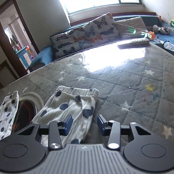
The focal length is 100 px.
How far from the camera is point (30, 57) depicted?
10.358 feet

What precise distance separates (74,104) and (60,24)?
6.183 ft

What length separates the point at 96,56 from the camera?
0.356 m

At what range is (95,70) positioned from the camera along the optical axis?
28.4 centimetres

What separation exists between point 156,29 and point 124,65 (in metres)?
1.874

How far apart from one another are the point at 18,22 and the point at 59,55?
3.409 m

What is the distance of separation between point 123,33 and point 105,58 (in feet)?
4.782

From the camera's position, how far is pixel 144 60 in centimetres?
25.7

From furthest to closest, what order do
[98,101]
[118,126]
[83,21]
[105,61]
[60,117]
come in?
[83,21] → [105,61] → [98,101] → [60,117] → [118,126]

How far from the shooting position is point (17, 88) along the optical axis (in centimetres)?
38.5

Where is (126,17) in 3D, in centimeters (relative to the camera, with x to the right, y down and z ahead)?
(72.8, -128.2, 140.5)

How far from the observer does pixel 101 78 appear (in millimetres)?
245

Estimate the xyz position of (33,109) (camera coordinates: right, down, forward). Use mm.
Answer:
(-144, 59, 239)

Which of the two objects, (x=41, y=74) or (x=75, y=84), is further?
(x=41, y=74)

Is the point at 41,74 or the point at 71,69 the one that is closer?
the point at 71,69

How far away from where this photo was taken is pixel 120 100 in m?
0.178

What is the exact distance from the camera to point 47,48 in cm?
146.5
